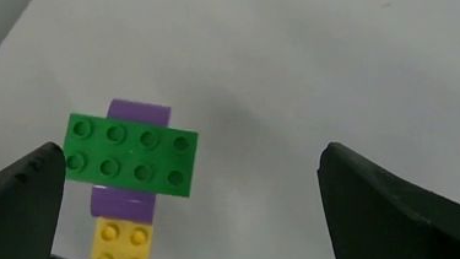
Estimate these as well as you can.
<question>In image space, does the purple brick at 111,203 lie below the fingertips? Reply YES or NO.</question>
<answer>YES</answer>
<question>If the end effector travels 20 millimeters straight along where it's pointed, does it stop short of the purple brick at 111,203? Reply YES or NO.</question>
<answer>YES</answer>
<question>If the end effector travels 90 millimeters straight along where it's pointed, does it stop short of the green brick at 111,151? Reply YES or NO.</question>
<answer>NO</answer>
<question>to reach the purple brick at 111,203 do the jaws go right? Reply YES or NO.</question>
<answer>NO</answer>
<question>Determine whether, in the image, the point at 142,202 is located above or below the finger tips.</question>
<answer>below</answer>
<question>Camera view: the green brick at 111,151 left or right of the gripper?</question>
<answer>left</answer>
